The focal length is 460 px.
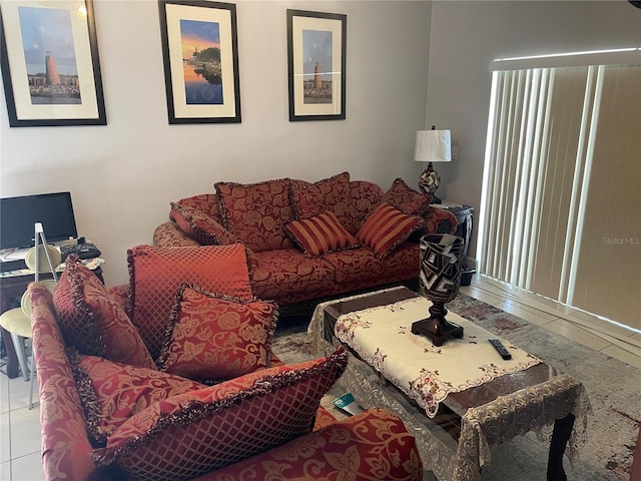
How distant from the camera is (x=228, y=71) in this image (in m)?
3.67

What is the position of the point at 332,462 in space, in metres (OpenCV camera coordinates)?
(0.03, 0.52, 1.09)

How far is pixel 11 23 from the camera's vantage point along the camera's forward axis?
2.91 meters

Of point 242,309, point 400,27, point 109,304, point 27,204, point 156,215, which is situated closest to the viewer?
point 109,304

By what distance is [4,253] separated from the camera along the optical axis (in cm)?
292

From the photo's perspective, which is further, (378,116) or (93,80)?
(378,116)

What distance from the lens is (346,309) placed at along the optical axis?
258 centimetres

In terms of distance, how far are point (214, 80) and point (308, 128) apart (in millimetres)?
920

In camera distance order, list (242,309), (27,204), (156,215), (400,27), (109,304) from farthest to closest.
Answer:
(400,27)
(156,215)
(27,204)
(242,309)
(109,304)

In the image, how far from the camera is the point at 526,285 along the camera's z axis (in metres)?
3.91

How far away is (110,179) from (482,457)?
303 cm

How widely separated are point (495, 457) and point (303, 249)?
1882mm

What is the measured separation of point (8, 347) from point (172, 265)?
148cm

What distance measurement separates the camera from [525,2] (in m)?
3.59

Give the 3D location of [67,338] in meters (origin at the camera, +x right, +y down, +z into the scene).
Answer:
(-0.83, 0.32, 1.52)

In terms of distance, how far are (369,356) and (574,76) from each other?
2564mm

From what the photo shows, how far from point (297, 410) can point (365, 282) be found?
2.40m

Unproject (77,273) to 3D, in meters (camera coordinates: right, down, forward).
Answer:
(-0.88, 0.12, 1.67)

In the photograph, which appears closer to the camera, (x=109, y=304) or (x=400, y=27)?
(x=109, y=304)

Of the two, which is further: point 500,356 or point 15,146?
point 15,146

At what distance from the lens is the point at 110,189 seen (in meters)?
3.44

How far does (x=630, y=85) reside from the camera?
2977 millimetres

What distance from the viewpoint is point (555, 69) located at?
3395 millimetres
